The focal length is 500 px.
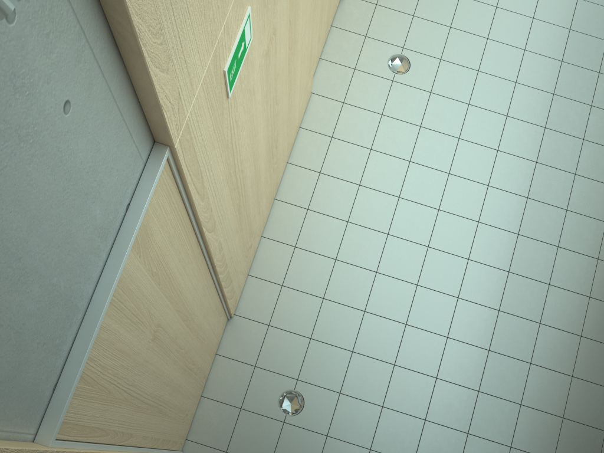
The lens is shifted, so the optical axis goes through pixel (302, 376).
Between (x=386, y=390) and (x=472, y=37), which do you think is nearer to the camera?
(x=386, y=390)

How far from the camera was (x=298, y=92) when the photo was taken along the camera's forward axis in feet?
11.4

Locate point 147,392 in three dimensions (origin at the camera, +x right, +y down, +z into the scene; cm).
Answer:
(-72, 7, 232)

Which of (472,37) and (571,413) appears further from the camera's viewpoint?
(472,37)

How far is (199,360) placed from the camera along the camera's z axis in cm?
316

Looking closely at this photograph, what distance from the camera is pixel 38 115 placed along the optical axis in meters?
1.09

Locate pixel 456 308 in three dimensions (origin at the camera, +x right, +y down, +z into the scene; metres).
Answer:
(1.17, -0.51, 3.77)

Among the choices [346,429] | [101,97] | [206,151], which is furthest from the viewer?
[346,429]

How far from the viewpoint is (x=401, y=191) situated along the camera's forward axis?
12.8 feet

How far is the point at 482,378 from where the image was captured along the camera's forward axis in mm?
3692

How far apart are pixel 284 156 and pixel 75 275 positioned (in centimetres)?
266

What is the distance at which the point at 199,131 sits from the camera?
1.86 m

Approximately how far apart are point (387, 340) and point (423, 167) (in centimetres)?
144

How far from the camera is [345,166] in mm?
3931

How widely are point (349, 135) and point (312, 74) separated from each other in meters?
0.51

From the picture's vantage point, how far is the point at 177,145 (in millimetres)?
1691

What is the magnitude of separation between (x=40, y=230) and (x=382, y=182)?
3.20m

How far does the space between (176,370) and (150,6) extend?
1723 mm

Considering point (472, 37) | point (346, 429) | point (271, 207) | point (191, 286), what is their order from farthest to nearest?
point (472, 37) > point (271, 207) > point (346, 429) > point (191, 286)

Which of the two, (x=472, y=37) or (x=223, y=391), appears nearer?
(x=223, y=391)

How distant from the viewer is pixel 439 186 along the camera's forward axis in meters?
3.93

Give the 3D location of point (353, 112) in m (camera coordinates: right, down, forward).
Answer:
(0.41, -2.11, 4.01)

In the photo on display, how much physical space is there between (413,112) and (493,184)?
0.87m
